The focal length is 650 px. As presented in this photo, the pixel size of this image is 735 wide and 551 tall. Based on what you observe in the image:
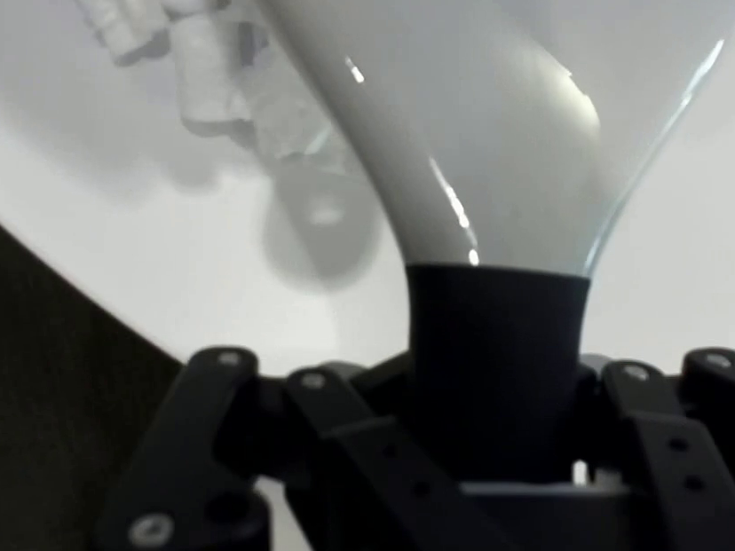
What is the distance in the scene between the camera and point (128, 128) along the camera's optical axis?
197 mm

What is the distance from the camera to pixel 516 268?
125 mm

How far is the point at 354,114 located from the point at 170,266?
0.122 metres

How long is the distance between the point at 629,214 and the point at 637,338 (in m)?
0.057

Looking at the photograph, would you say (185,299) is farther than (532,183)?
Yes

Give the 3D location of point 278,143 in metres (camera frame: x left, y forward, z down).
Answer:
(0.029, 0.208, -0.043)

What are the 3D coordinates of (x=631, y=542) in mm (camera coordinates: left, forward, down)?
(-35, 88, 35)

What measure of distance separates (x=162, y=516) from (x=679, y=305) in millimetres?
252

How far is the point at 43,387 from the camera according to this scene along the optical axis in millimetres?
1028

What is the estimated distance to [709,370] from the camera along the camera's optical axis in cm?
13.0

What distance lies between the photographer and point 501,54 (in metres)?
0.126

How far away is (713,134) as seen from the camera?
0.833 ft

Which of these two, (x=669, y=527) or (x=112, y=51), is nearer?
(x=669, y=527)

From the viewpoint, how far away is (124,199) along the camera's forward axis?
21.0 centimetres

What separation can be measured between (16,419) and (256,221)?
1.008 m

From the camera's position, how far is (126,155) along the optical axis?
0.202m

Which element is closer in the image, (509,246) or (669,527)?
(669,527)

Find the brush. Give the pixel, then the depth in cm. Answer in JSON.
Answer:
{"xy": [500, 117], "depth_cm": 12.5}
